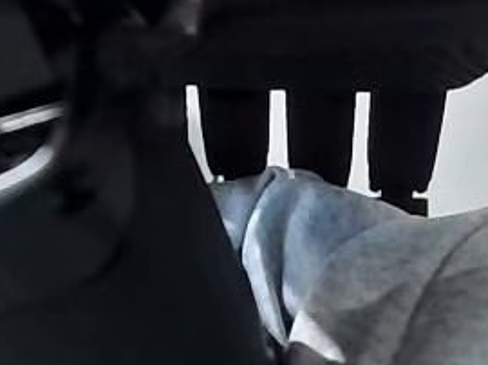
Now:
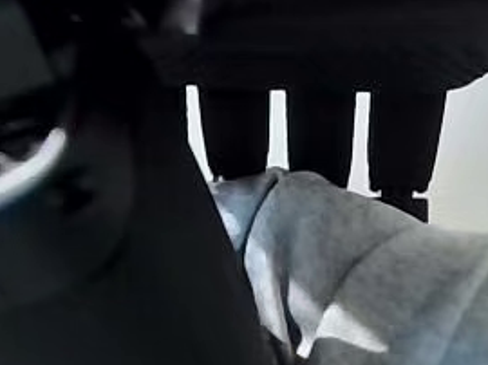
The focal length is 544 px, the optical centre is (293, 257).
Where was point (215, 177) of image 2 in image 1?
on the gripper
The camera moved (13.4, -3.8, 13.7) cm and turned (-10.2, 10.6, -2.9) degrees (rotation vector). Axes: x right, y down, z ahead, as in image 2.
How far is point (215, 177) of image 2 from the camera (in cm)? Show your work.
In image 1: it moves with the camera, so can't triangulate
Depth by eye ≈ 12.5 cm
